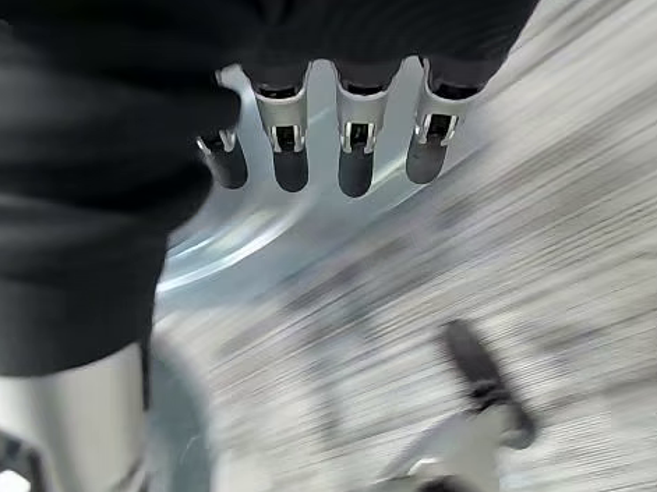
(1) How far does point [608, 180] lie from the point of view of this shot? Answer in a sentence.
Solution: Point [608, 180] lies at roughly 51.2cm from the camera.
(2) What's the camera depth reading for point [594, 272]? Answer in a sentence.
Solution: In camera coordinates, point [594, 272] has a depth of 51.6cm.
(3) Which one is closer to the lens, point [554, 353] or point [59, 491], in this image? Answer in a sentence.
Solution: In the comparison between point [554, 353] and point [59, 491], the closer to the camera is point [59, 491].
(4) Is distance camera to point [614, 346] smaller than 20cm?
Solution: no
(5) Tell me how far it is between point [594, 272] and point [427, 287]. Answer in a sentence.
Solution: Point [427, 287] lies at a distance from point [594, 272] of about 19.9cm.
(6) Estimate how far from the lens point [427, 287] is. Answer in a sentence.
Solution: Seen from the camera, point [427, 287] lies at a depth of 61.5cm.
